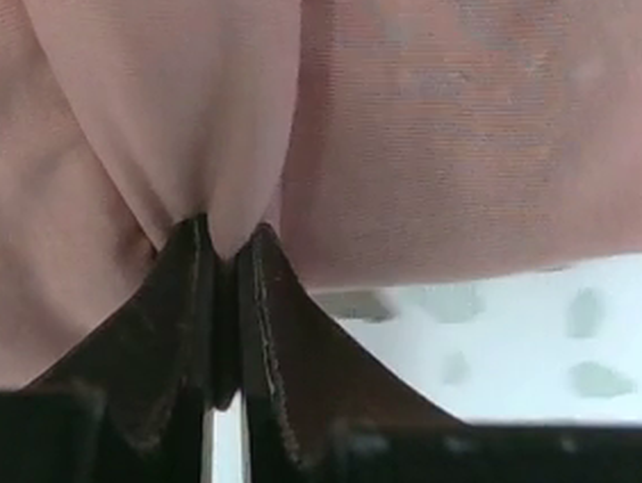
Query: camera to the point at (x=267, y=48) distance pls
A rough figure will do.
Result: About 5 in
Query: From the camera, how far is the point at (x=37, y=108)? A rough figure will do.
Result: About 5 in
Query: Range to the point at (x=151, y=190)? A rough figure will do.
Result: About 5 in
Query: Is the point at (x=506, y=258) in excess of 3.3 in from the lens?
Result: Yes
